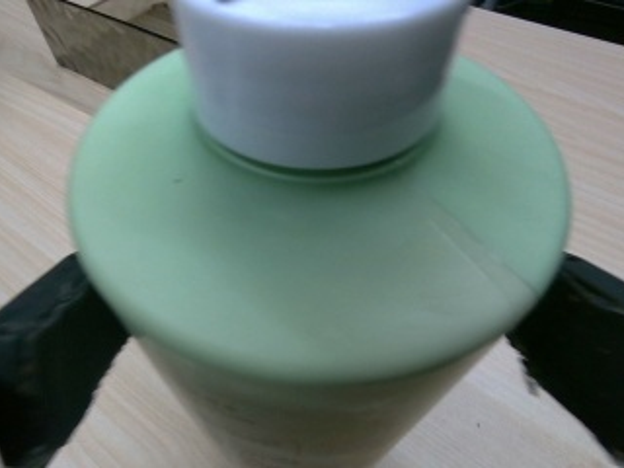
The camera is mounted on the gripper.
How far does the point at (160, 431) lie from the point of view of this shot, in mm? Depth: 206 mm.
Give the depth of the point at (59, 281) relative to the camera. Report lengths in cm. Depth: 6.9 cm.
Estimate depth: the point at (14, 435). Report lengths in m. It's about 0.060 m away.
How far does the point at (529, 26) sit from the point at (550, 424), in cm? Around 41.4 cm.
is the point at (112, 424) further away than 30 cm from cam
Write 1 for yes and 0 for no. 0
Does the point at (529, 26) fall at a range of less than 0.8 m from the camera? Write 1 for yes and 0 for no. 1
